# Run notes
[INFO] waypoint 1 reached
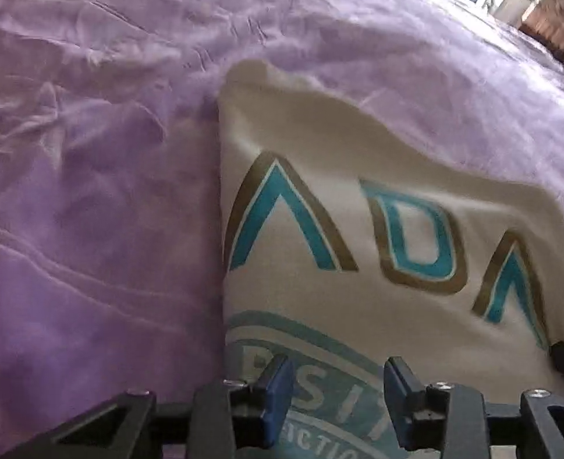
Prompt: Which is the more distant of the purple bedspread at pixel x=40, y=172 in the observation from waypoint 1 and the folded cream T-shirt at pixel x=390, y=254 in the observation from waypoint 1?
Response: the folded cream T-shirt

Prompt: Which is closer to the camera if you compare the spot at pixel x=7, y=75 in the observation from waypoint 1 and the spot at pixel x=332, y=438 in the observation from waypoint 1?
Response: the spot at pixel x=332, y=438 in the observation from waypoint 1

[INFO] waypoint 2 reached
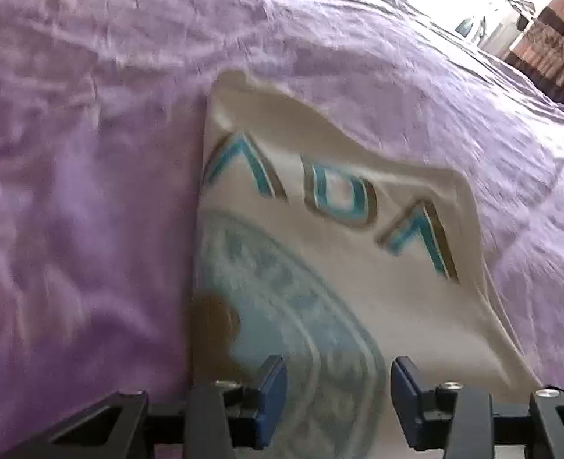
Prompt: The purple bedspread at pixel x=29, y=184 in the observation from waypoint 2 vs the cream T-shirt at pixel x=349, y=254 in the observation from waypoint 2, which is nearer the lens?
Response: the purple bedspread

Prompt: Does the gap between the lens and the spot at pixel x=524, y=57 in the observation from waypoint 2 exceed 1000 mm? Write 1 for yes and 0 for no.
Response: 1

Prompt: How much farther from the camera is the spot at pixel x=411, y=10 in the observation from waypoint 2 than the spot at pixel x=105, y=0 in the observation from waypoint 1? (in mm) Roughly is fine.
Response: 854 mm

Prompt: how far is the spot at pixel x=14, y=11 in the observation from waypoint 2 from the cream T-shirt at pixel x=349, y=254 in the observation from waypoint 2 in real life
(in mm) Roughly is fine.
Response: 391 mm

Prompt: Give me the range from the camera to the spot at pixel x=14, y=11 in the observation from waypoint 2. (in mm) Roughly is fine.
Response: 326 mm

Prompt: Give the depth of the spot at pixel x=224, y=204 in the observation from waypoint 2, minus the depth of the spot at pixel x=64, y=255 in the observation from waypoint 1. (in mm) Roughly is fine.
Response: 104 mm

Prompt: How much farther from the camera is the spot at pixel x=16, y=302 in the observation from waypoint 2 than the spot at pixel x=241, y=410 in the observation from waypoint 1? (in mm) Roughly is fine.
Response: 78 mm

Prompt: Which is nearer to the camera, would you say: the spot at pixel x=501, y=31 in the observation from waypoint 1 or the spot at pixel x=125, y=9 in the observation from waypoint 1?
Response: the spot at pixel x=125, y=9 in the observation from waypoint 1

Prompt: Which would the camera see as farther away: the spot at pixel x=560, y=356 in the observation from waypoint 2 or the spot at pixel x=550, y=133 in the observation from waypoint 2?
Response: the spot at pixel x=550, y=133 in the observation from waypoint 2

